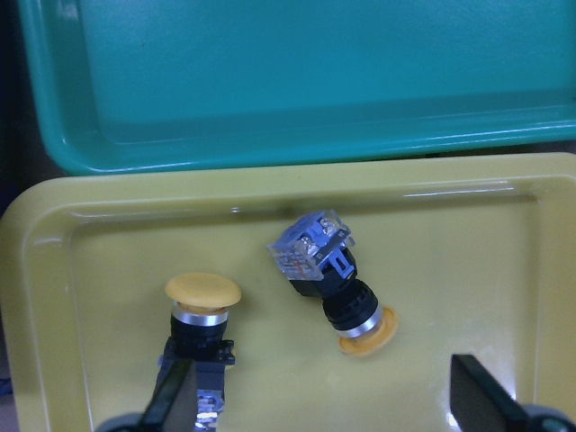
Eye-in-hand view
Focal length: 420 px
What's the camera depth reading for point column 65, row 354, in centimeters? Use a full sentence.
Point column 65, row 354 has a depth from the camera of 22.1 cm.
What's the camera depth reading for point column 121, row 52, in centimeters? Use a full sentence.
The range from the camera to point column 121, row 52 is 21.8 cm.
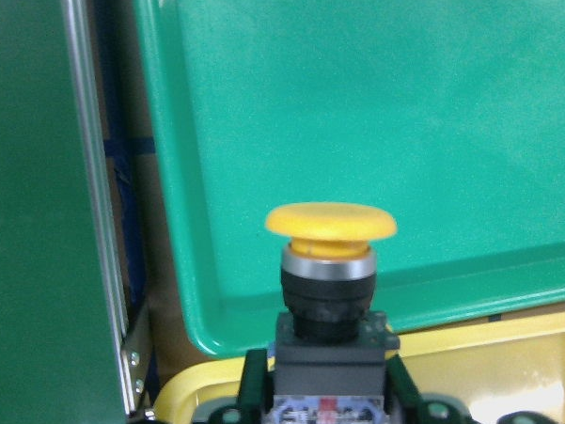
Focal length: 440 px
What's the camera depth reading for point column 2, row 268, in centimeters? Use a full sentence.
Point column 2, row 268 has a depth from the camera of 18.9 cm.
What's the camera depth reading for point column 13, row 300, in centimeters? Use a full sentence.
The range from the camera to point column 13, row 300 is 19.1 cm.
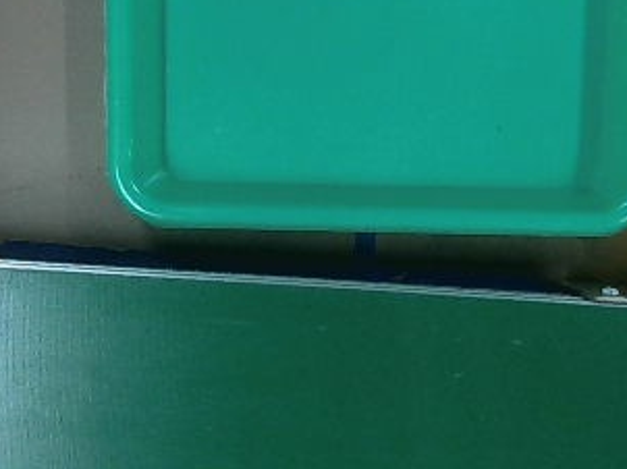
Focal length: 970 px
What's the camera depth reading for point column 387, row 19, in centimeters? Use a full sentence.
Point column 387, row 19 has a depth from the camera of 46.0 cm.
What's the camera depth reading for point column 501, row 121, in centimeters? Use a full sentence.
The range from the camera to point column 501, row 121 is 46.4 cm.
